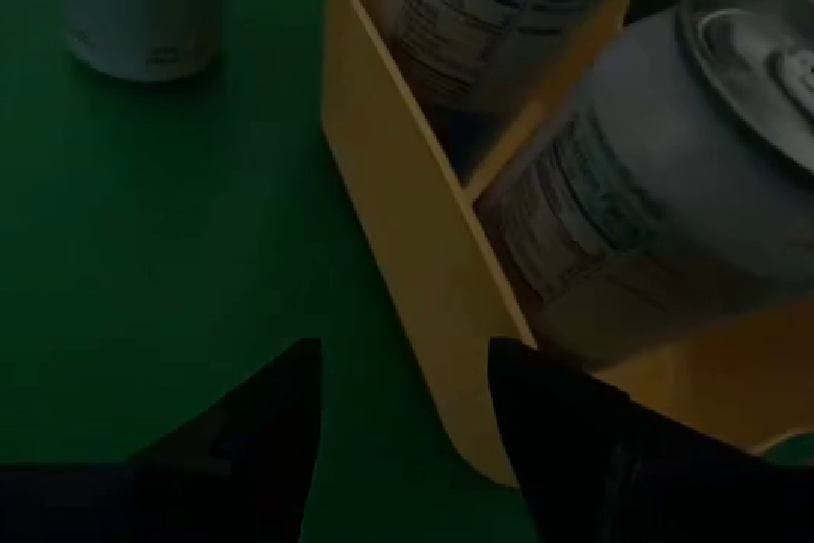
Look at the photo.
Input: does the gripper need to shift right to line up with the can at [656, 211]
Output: yep
